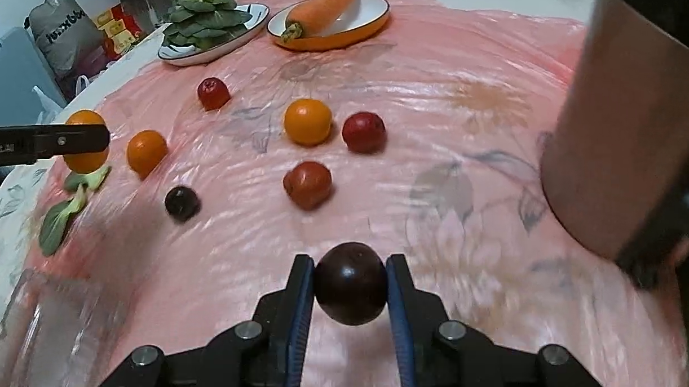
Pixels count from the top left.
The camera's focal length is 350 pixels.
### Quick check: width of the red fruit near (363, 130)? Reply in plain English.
Maybe 3.4cm.

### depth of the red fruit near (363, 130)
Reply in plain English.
I'd say 26.1cm.

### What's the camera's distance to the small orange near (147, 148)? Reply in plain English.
Around 28.5cm.

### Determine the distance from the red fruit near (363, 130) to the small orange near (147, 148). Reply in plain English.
Estimated: 20.1cm.

